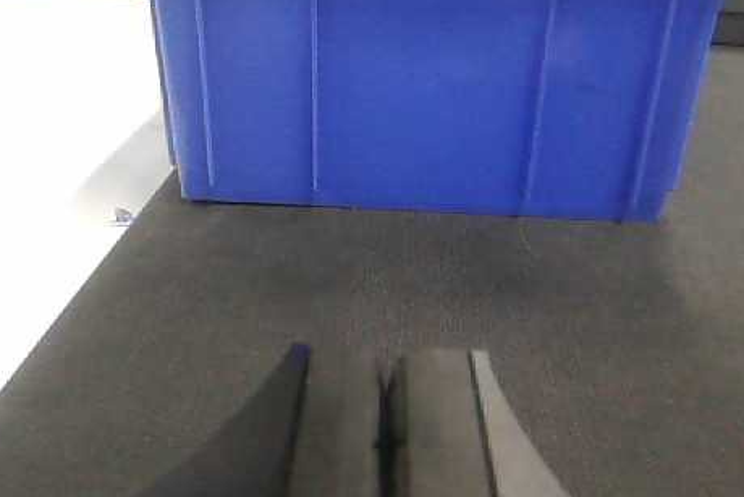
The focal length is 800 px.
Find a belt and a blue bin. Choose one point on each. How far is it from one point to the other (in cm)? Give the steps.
Belt: at (681, 363), depth: about 37.3 cm
Blue bin: at (429, 59), depth: about 46.8 cm
Difference across the image: about 19.6 cm
Depth difference = 46.8 - 37.3 = 9.5 cm
Distance = sqrt(difference across the image^2 + depth difference^2) = sqrt(19.6^2 + 9.5^2) = 21.8 cm
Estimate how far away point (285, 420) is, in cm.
9.7
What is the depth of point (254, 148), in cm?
49.8
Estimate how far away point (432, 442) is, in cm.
9.3
